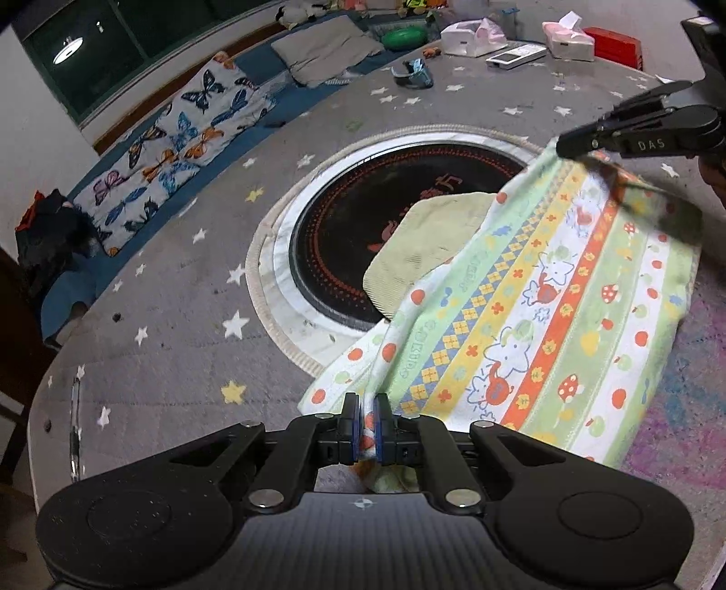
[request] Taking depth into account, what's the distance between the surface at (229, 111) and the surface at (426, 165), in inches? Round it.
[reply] 65
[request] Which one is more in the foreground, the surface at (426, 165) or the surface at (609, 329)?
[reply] surface at (609, 329)
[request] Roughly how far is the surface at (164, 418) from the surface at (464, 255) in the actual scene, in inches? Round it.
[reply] 10
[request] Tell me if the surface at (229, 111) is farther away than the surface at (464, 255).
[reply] Yes
